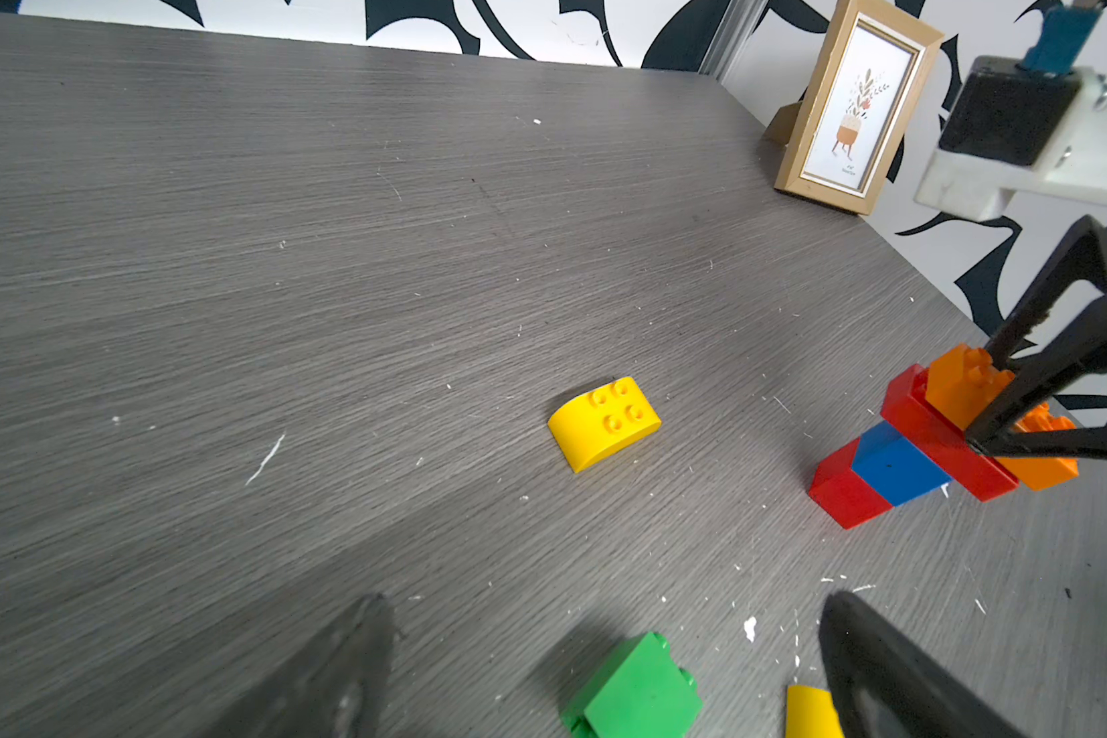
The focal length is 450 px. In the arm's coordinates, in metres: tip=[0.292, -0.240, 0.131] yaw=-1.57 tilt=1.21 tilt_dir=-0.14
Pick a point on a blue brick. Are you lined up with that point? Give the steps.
Blue brick: pixel (892, 464)
Where the gripper would land if it went straight down: (496, 695)
Error right in the picture ≈ 0.193 m
Error up in the picture ≈ 0.101 m
Picture right, in the arm's axes = (cos(yaw), sin(yaw)) = (cos(-1.57), sin(-1.57)) = (0.001, -1.000)
Picture up, in the arm's axes = (-sin(yaw), cos(yaw)) = (1.000, 0.001)
Move = error right * picture right + error up * picture up = 0.193 * (0.001, -1.000) + 0.101 * (1.000, 0.001) = (0.101, -0.193) m
Target = tip + move = (0.292, -0.240) + (0.101, -0.193) = (0.393, -0.433) m
Distance to move = sqrt(0.101^2 + (-0.193)^2) = 0.218 m
Lined up (within 0.02 m)? 0.218 >= 0.02, so no
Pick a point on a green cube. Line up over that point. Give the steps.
Green cube: pixel (629, 718)
Where the gripper would land if it went straight down: (496, 695)
Error right in the picture ≈ 0.043 m
Error up in the picture ≈ -0.008 m
Picture right, in the arm's axes = (cos(yaw), sin(yaw)) = (cos(-1.57), sin(-1.57)) = (0.001, -1.000)
Picture up, in the arm's axes = (-sin(yaw), cos(yaw)) = (1.000, 0.001)
Move = error right * picture right + error up * picture up = 0.043 * (0.001, -1.000) + (-0.008) * (1.000, 0.001) = (-0.008, -0.043) m
Target = tip + move = (0.292, -0.240) + (-0.008, -0.043) = (0.284, -0.283) m
Distance to move = sqrt((-0.008)^2 + (-0.043)^2) = 0.044 m
Lined up to begin with (within 0.02 m)? 0.044 >= 0.02, so no
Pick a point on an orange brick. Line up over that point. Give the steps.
Orange brick: pixel (964, 380)
Where the gripper would land if it went straight down: (496, 695)
Error right in the picture ≈ 0.184 m
Error up in the picture ≈ 0.112 m
Picture right, in the arm's axes = (cos(yaw), sin(yaw)) = (cos(-1.57), sin(-1.57)) = (0.001, -1.000)
Picture up, in the arm's axes = (-sin(yaw), cos(yaw)) = (1.000, 0.001)
Move = error right * picture right + error up * picture up = 0.184 * (0.001, -1.000) + 0.112 * (1.000, 0.001) = (0.112, -0.184) m
Target = tip + move = (0.292, -0.240) + (0.112, -0.184) = (0.404, -0.424) m
Distance to move = sqrt(0.112^2 + (-0.184)^2) = 0.215 m
Lined up to begin with (within 0.02 m)? 0.215 >= 0.02, so no
